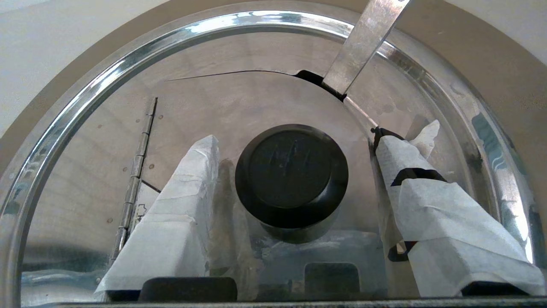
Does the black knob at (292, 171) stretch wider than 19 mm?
Yes.
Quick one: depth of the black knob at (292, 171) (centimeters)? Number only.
11
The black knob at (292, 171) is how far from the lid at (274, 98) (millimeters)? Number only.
65
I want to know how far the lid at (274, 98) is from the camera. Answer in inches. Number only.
6
